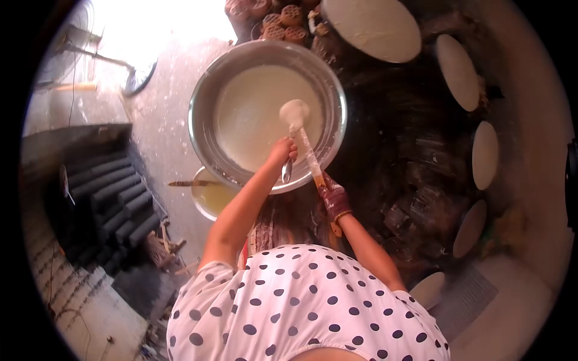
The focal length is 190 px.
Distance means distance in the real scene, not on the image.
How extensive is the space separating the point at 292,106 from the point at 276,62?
0.245 m

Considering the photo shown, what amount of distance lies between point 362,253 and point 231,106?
2.326 ft

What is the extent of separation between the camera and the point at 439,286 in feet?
2.656

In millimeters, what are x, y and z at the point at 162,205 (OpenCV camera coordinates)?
(-1351, 196, 1441)

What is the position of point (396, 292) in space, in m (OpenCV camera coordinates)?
(0.201, 0.223, 0.294)

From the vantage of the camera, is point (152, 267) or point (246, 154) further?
point (152, 267)

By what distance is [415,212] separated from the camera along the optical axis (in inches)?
43.54

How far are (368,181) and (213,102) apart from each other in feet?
4.919

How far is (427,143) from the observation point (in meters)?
0.933

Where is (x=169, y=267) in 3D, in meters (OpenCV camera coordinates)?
(-1.316, 0.840, 1.393)

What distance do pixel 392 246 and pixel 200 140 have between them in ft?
4.187

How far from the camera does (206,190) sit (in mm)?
757

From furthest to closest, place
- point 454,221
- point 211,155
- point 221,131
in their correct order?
1. point 454,221
2. point 221,131
3. point 211,155

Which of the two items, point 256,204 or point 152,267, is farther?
point 152,267

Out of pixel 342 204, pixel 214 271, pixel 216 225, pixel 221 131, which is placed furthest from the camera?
pixel 221 131

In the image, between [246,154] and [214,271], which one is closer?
[214,271]

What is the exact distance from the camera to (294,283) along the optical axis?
269mm

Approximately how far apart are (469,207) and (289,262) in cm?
107.3

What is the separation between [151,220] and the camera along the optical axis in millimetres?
1383

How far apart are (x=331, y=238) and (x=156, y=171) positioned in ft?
5.379

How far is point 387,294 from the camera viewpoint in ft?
0.869

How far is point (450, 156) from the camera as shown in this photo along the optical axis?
2.574ft

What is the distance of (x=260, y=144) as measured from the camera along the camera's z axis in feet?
2.510
